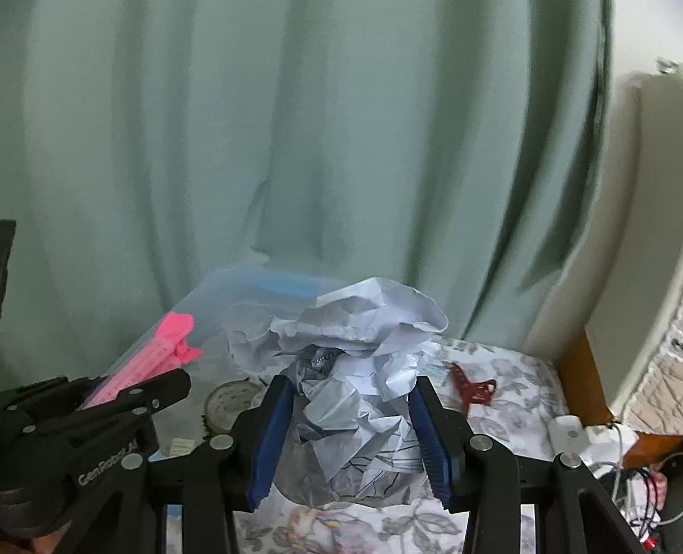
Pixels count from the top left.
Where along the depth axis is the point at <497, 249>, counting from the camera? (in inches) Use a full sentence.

The z-distance from the camera to the point at <497, 249> is 16.8in.

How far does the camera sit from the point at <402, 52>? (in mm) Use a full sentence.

Looking through the camera, the point at <402, 52> is about 329mm away.

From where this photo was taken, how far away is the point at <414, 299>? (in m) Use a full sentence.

The range from the camera to the point at <414, 299> is 0.120m.

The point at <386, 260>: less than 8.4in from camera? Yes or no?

no

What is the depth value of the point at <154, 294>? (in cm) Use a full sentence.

Along the camera's viewing axis, the point at <154, 294> is 47.7cm out.

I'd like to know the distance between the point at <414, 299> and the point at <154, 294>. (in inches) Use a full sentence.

The point at <414, 299> and the point at <154, 294> sit about 19.8in from each other.

